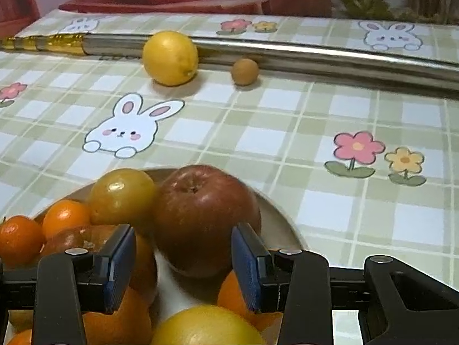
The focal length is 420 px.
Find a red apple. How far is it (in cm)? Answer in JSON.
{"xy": [205, 217], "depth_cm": 21.1}
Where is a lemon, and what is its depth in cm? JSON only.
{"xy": [170, 57], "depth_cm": 40.1}
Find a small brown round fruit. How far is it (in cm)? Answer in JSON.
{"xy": [245, 70], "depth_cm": 39.5}
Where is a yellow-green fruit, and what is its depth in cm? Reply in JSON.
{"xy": [122, 194], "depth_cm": 25.2}
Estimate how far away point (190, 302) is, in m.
0.227
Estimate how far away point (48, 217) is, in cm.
25.7
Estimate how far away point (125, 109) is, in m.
0.410
